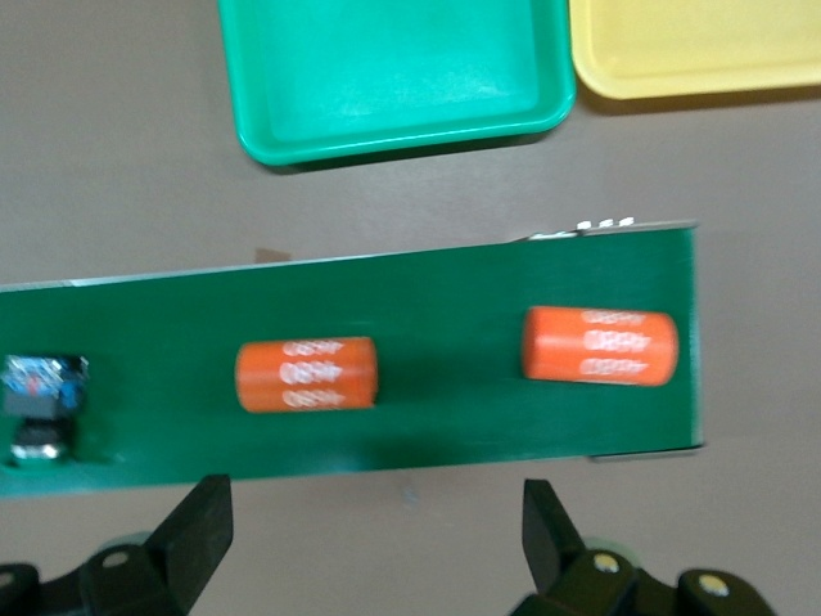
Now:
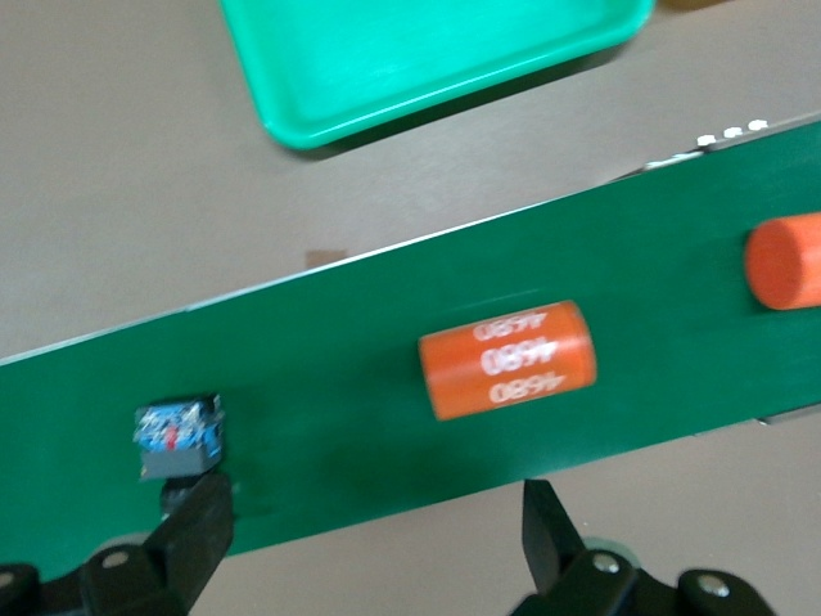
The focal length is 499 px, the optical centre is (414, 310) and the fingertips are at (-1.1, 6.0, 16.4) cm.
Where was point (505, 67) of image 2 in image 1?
[447, 131]
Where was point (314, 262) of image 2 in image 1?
[261, 258]
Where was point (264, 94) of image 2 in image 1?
[242, 113]
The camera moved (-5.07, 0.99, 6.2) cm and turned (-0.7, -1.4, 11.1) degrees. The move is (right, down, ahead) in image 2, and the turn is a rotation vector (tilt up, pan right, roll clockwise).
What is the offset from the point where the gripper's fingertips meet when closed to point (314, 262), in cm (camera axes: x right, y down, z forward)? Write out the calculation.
Match in image 1: (261, 258)
Lens distortion: small
Corrected for the turn = (261, 258) rotated by (0.7, 1.4, -11.1) degrees = (266, 281)
Shift in x = 266 - 314 = -48 px
Pixels from centre = 266 - 414 = -148 px
Depth = (focal length * move right - pixels from centre * move ahead) / shift = (499 * (-5.07) - (-148) * 6.2) / (-48) = (-2529.93 - (-917.6)) / (-48) = -1612.33 / (-48) = 33.6 cm
Right of the camera = (x - centre x) * depth / focal length = (314 - 414) * 33.6 / 499 = -6.7 cm
Down from the camera = (y - centre y) * depth / focal length = (262 - 310) * 33.6 / 499 = -3.2 cm
Offset = (right, down, depth) - fingertips = (-6.7, -3.2, 33.6) - (-1.1, 6.0, 16.4) = (-5.6, -9.2, 17.2) cm
Between the fingers? no
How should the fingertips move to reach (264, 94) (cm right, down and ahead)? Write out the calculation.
Match in image 1: (242, 113)
Lens distortion: small
Corrected for the turn = (242, 113) rotated by (0.7, 1.4, -11.1) degrees = (220, 143)
Shift in y = 143 - 94 = 49 px
Pixels from centre = 143 - 310 = -167 px
Depth = (focal length * move down - pixels from centre * move ahead) / shift = (499 * 0.99 - (-167) * 6.2) / 49 = (494.01 - (-1035.4)) / 49 = 1529.41 / 49 = 31.2 cm
Right of the camera ≈ -9.5 cm
Down from the camera ≈ -13.6 cm
Offset = (right, down, depth) - fingertips = (-9.5, -13.6, 31.2) - (-1.1, 6.0, 16.4) = (-8.4, -19.6, 14.8) cm
Between the fingers? no
